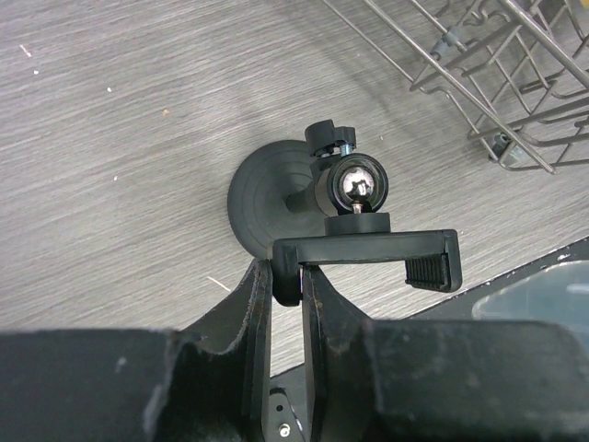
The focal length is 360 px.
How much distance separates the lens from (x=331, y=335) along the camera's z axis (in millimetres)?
71

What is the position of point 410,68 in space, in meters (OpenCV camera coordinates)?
(0.109, -0.145, 0.337)

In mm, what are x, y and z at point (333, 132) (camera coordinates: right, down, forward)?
(17, -40, 161)

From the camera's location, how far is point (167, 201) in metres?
0.308

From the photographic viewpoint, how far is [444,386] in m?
0.031

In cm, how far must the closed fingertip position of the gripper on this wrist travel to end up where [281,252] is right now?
2.2

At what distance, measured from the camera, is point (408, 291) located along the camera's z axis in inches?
13.84

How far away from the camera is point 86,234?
0.299 meters

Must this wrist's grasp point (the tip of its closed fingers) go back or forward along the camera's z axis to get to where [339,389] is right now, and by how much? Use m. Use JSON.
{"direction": "back", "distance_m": 0.098}

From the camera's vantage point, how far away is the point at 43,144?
0.949 feet

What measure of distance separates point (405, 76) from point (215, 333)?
33.0 cm

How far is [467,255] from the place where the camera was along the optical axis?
0.360 m

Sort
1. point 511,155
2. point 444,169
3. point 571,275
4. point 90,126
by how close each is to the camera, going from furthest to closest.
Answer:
1. point 571,275
2. point 444,169
3. point 511,155
4. point 90,126

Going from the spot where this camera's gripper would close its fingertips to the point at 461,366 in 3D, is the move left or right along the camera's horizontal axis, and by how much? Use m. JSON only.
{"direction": "right", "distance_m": 0.018}

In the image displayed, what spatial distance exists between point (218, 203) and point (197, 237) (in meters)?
0.034

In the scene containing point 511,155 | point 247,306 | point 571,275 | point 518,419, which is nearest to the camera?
point 518,419

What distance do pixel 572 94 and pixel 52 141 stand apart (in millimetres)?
483

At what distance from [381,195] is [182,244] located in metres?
0.214

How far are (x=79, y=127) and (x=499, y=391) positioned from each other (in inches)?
13.35

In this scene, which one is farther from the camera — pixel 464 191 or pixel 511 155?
pixel 464 191

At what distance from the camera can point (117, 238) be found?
303mm

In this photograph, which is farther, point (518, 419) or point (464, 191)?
point (464, 191)

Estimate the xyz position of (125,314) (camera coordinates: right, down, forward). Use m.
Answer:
(-0.146, 0.078, 0.308)

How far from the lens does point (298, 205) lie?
0.300 m

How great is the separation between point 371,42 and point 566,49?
203 mm

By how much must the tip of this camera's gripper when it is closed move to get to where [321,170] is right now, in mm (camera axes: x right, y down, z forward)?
(15, -41, 9)

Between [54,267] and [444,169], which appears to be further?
[444,169]
